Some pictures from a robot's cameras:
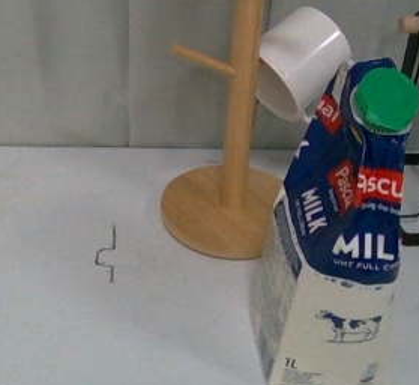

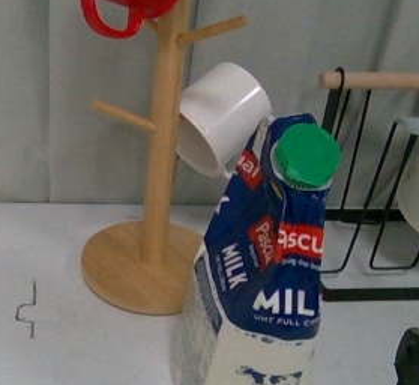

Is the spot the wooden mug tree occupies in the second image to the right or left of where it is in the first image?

left

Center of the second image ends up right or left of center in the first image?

right

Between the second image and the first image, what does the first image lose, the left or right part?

right

